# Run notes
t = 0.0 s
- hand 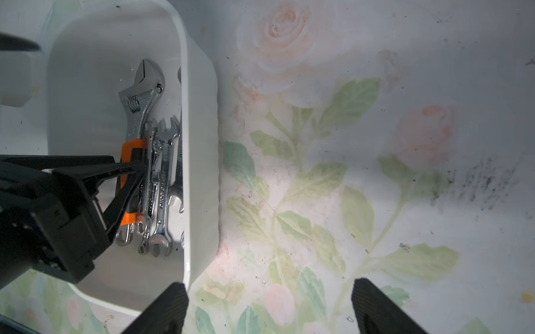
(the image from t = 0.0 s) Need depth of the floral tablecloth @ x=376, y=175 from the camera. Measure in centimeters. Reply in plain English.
That's 17.1 centimeters.

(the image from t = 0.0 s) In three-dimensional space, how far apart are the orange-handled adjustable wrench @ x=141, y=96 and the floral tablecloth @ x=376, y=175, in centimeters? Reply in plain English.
Straight line: 26.7 centimeters.

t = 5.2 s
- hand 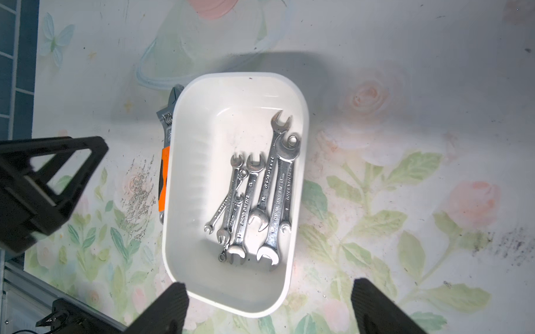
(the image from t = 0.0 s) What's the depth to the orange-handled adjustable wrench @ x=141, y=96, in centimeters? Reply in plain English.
The orange-handled adjustable wrench @ x=141, y=96 sits about 23.6 centimeters away.

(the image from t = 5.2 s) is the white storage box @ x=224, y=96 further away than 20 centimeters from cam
Yes

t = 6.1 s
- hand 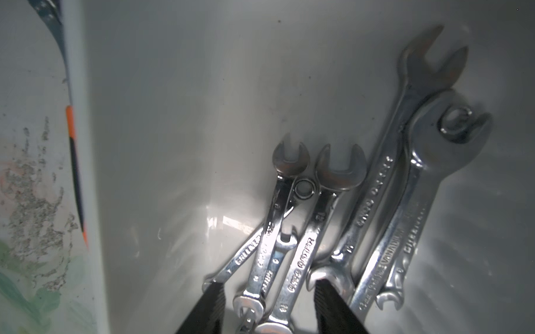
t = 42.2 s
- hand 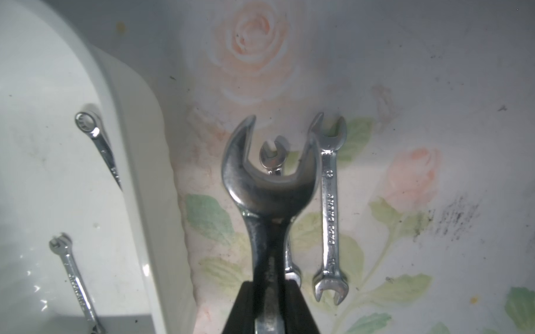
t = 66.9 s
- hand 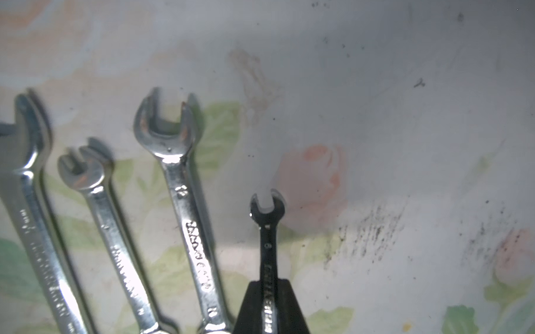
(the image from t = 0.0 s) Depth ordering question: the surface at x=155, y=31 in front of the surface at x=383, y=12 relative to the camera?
No

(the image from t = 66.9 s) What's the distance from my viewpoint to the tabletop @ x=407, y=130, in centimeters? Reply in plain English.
The tabletop @ x=407, y=130 sits about 11.1 centimeters away.

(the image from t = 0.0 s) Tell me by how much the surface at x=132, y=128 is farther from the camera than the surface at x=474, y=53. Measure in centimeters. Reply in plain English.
That's about 8.4 centimeters.

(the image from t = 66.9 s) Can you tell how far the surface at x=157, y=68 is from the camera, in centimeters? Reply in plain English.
Its depth is about 8.9 centimeters.

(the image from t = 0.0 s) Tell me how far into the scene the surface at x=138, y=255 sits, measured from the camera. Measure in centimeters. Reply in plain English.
23.0 centimeters, roughly.

